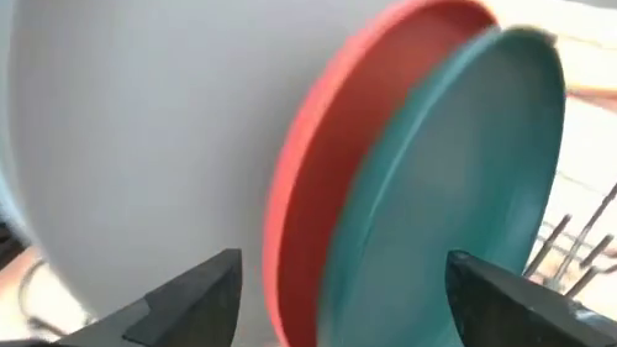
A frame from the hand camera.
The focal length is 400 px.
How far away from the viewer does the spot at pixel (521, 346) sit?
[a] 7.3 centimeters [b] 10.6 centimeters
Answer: a
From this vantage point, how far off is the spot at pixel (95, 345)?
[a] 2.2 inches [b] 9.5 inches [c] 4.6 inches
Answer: a
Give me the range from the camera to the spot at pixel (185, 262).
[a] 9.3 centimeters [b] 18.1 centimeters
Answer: b
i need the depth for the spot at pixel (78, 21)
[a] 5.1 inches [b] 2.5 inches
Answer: a
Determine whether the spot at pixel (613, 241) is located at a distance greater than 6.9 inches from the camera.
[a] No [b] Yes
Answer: b
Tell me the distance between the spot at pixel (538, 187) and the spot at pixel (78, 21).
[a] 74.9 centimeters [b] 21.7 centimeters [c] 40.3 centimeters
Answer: b
